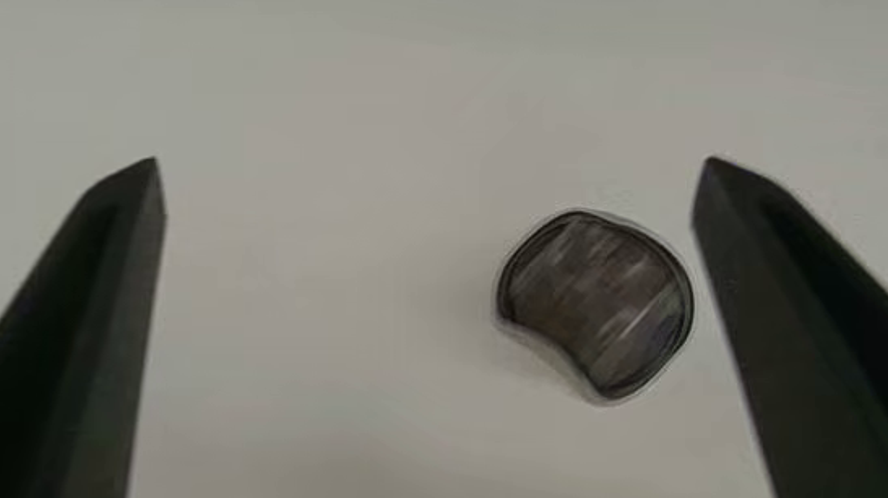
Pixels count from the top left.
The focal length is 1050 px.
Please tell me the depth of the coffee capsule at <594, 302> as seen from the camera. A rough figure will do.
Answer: 18 cm
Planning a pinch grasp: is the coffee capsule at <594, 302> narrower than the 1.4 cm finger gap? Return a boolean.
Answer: false
